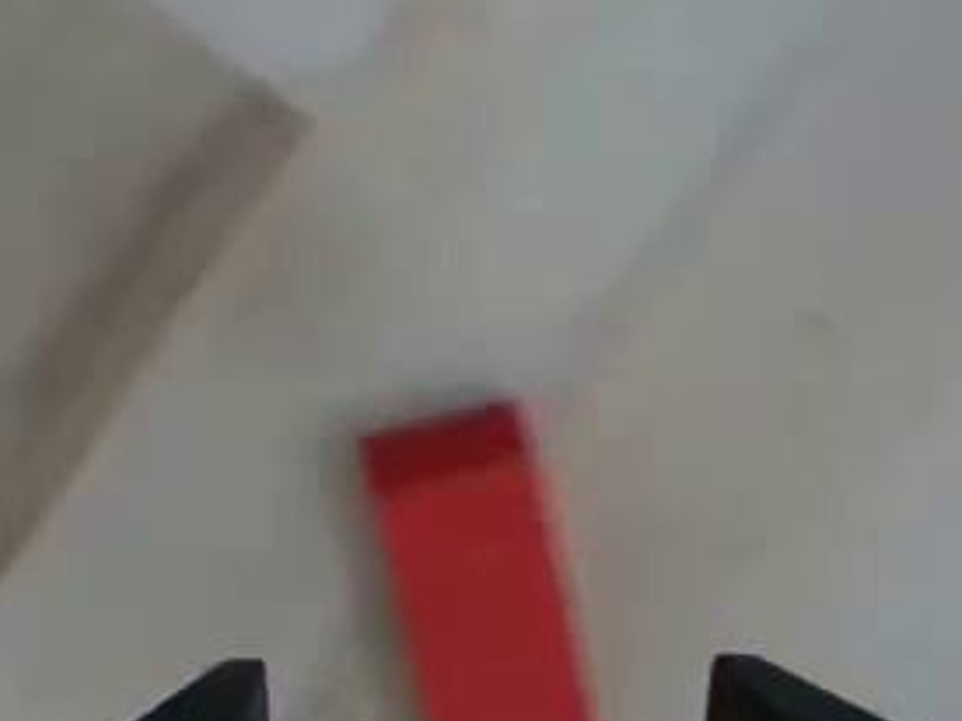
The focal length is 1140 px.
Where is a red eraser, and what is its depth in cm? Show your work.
Position in the image: (484, 610)
Edges: (397, 633), (571, 595)
Size in pixels = √((571 - 397)² + (633 - 595)²) = 178 px
Actual size ≈ 2.2 cm
Distance = focal length × actual size / size in pixels = 1140 × 2.2 / 178 = 14.1 cm
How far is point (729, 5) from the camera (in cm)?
13.1
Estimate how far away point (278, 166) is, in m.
0.129
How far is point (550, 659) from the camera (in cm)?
13.9
